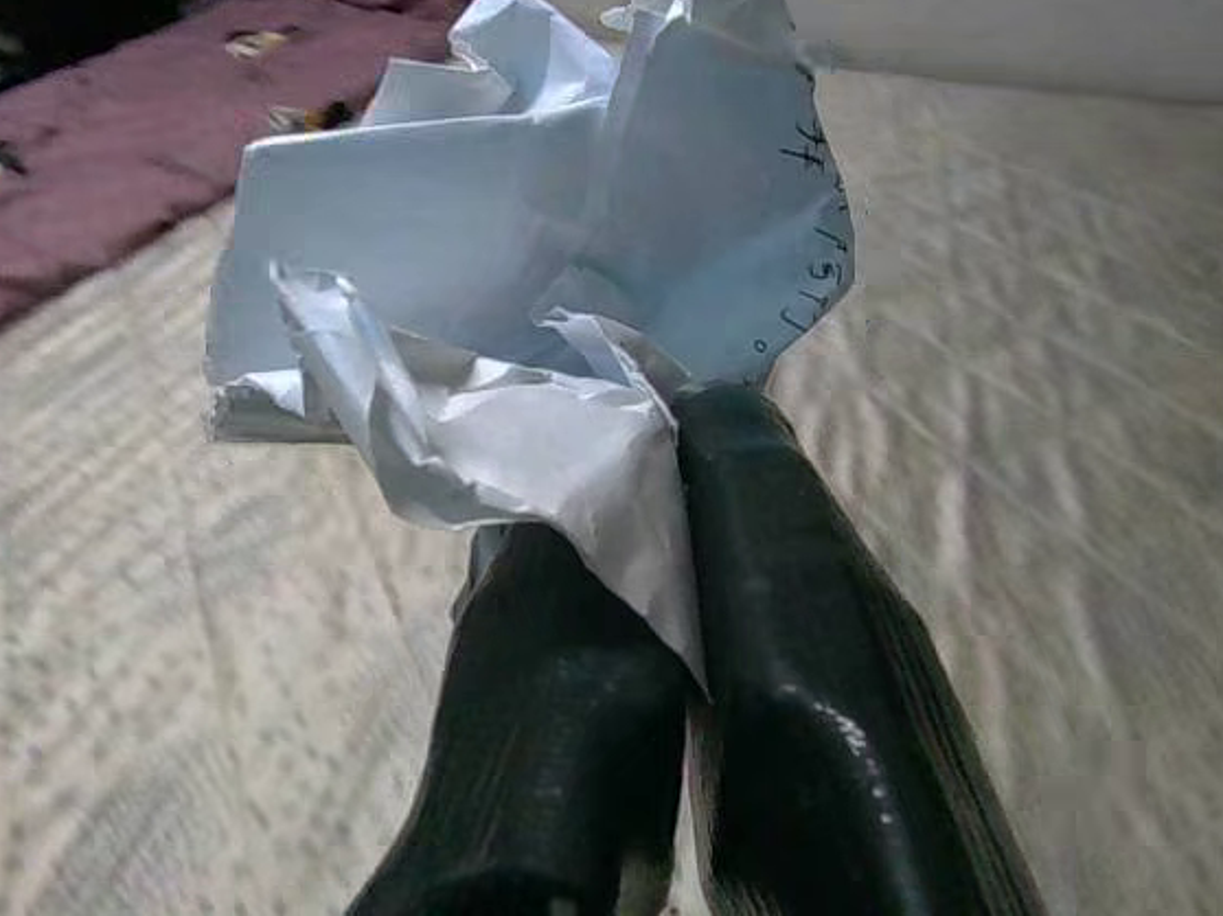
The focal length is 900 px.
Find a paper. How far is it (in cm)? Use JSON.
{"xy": [553, 235], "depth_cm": 10.6}
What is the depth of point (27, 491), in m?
0.570
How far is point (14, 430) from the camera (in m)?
0.619
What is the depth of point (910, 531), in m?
0.544
